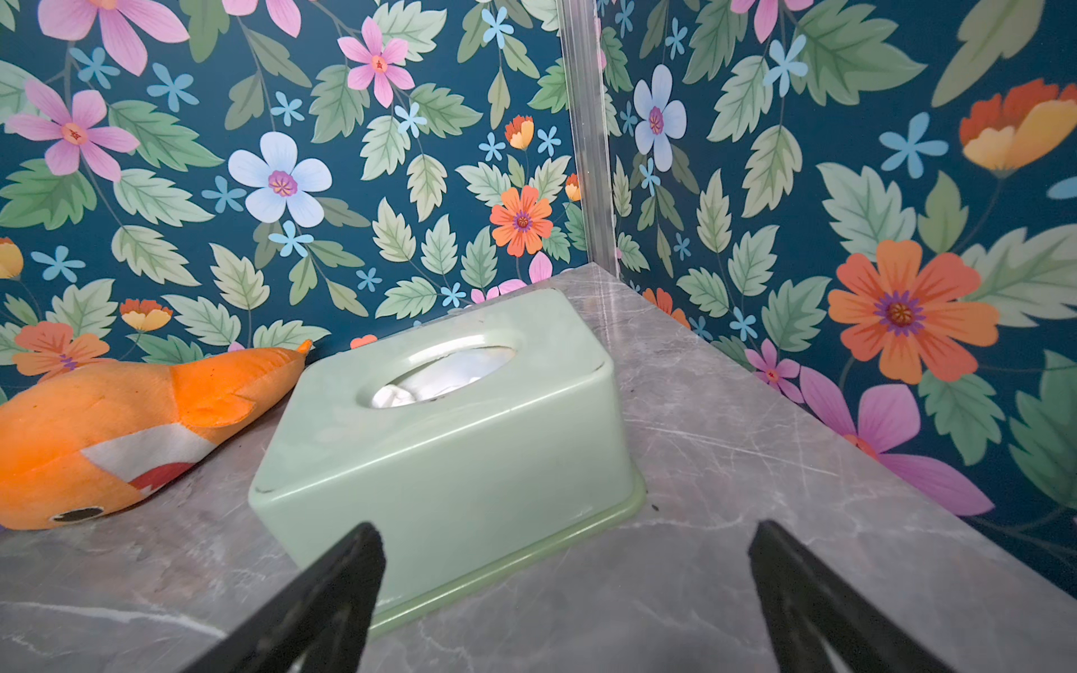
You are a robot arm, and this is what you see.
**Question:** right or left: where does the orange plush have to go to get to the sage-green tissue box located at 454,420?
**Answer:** right

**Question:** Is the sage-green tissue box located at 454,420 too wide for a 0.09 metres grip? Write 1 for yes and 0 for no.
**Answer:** 1

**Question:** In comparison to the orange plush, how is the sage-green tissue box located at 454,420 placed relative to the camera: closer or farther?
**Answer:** closer

